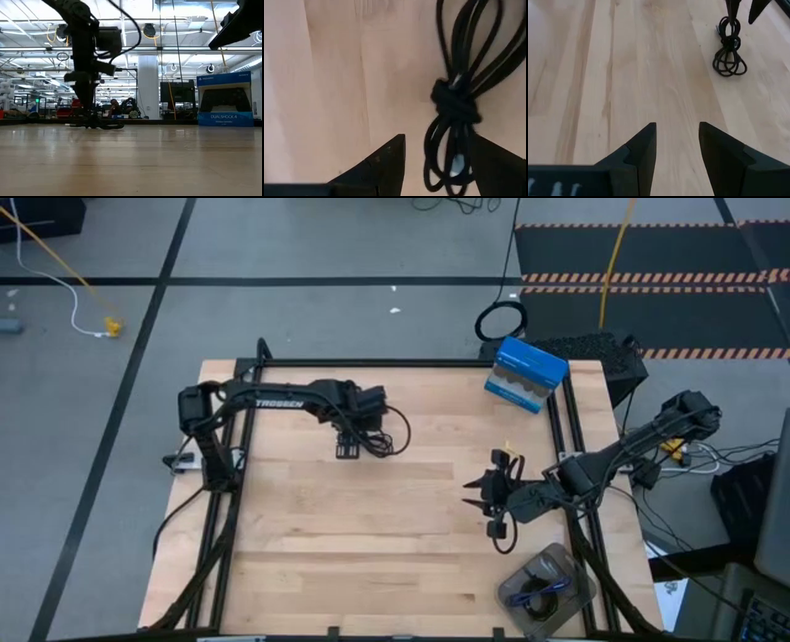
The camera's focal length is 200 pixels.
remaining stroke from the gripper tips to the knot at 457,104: 1in.
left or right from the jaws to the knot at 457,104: Right.
